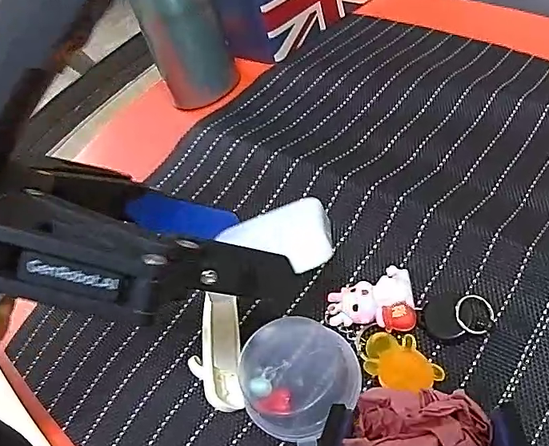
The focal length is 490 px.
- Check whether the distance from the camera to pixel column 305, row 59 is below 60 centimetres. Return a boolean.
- True
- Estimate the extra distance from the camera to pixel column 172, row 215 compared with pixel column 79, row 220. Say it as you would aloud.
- Nine centimetres.
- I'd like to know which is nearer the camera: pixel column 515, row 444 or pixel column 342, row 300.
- Pixel column 515, row 444.
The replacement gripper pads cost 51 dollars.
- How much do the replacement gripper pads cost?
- 51 dollars
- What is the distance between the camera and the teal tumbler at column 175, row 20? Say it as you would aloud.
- Thirty-eight centimetres.
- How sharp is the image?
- Somewhat soft and grainy
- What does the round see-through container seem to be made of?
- Clear plastic
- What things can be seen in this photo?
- A black gripper, a white object, a round clear container, small toy trinkets with a key ring, a crumpled reddish cloth, a dark teal cylinder and part of a Union Jack design are on or around a striped mat.
